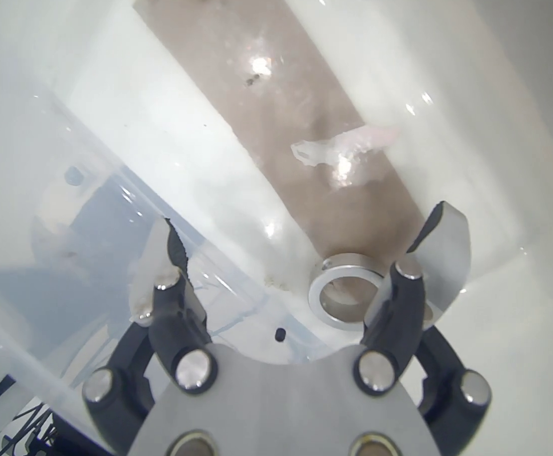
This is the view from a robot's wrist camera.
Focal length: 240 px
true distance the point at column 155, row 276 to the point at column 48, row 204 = 16.5 cm
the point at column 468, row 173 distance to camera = 10.9 cm
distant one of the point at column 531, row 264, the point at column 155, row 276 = the point at column 531, row 264
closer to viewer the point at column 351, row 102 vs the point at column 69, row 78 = the point at column 351, row 102
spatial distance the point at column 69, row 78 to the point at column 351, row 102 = 16.5 cm
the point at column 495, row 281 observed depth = 13.2 cm
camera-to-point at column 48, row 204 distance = 18.2 cm
